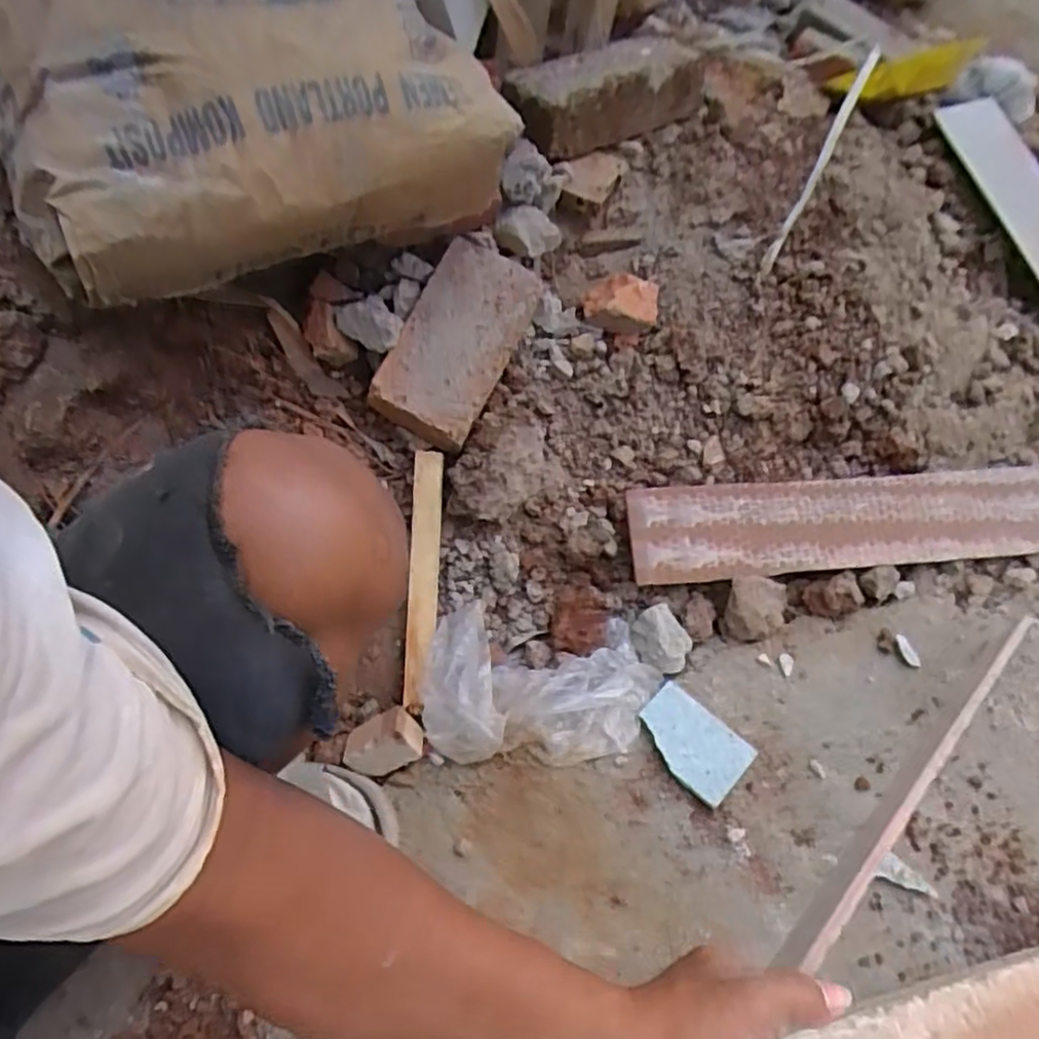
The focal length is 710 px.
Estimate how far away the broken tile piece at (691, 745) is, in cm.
65.0
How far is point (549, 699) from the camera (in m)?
0.628
